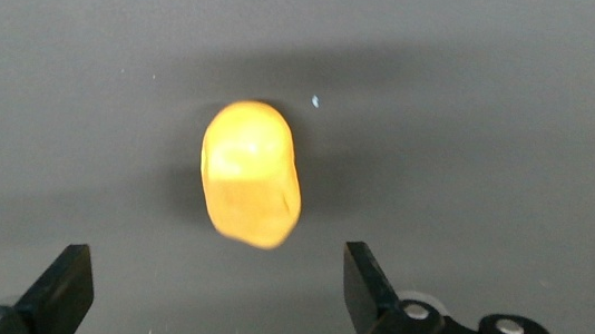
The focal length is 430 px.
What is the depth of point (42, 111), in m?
0.282
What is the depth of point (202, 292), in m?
0.322
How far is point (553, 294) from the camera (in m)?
0.335
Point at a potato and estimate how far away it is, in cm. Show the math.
Position in the image: (252, 174)
Edge pixels: (202, 182), (296, 169)
Span in the image = √((296 - 202)² + (182 - 169)²) = 95 px
Real span ≈ 5.8 cm
Distance = focal length · real span / span in the image = 430 · 5.8 / 95 = 26.3 cm
